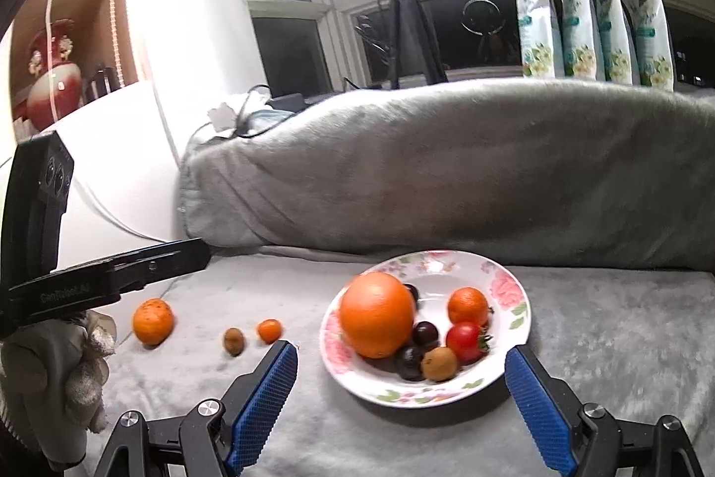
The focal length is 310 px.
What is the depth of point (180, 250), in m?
0.14
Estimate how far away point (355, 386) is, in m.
0.20
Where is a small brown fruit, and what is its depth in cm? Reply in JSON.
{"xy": [439, 364], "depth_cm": 21.2}
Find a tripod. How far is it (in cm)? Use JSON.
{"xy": [431, 50], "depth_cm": 31.8}
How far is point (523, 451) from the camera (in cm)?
16.0
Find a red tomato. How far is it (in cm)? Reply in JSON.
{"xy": [466, 340], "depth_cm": 22.0}
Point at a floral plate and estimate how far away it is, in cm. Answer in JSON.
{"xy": [436, 275], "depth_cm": 30.9}
